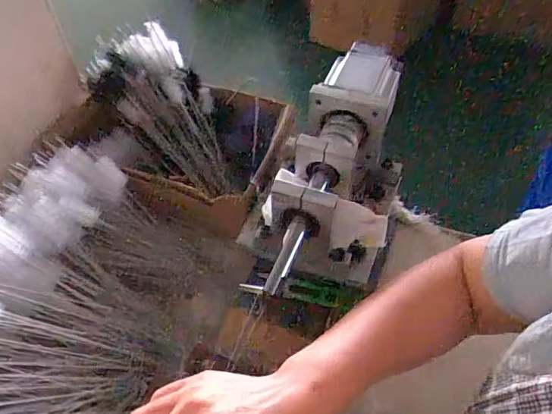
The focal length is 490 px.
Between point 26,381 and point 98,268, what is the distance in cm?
14.2

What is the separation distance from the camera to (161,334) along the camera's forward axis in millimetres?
520

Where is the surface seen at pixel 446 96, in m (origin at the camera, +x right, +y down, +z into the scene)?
(0.180, -0.117, 0.517)

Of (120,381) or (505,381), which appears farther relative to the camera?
(120,381)

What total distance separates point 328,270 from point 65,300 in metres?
0.261

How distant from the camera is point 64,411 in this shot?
1.351ft

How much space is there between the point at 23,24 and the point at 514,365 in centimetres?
61.4

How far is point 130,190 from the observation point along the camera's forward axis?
0.572 m

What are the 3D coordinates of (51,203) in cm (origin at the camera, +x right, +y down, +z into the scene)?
(-22.9, -0.3, 49.8)

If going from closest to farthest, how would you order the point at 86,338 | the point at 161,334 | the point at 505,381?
the point at 505,381
the point at 86,338
the point at 161,334

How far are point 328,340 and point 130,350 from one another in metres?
0.230

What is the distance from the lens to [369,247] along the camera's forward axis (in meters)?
0.515

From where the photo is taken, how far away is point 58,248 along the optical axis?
493 mm

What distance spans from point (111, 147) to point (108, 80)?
0.091 m

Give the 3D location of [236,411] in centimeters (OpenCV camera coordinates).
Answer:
(-2.4, 12.1, 29.0)

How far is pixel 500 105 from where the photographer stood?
0.524 m

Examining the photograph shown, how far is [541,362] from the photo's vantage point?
29.5 centimetres

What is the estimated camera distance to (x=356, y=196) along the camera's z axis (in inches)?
23.19

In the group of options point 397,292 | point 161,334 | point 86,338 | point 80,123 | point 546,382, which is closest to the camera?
point 546,382

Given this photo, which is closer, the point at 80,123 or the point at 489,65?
the point at 489,65

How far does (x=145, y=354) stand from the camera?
0.499 metres

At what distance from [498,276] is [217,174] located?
411mm

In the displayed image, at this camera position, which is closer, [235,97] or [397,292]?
[397,292]
